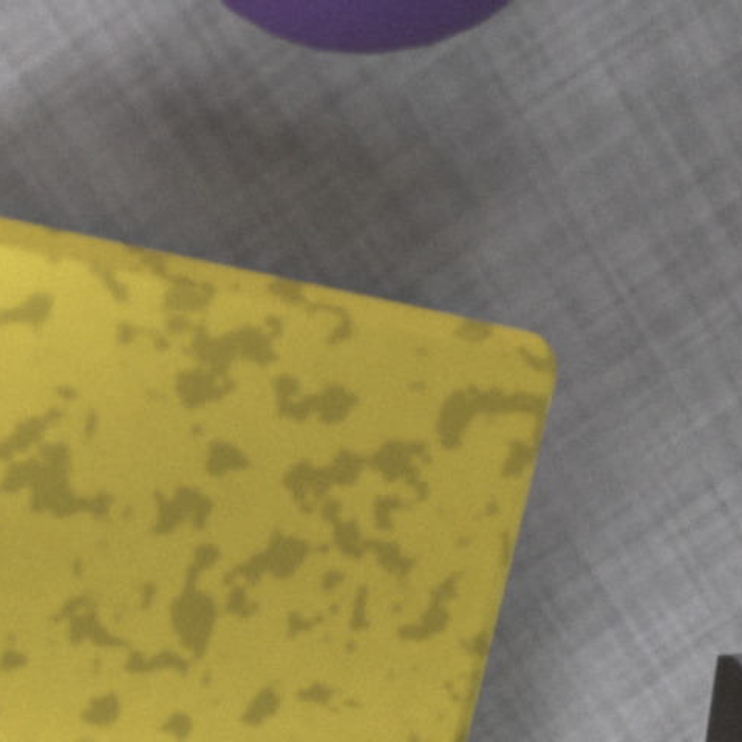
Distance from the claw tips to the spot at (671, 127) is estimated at 8 cm.
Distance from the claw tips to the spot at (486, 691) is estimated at 4 cm.
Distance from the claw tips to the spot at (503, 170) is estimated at 7 cm.
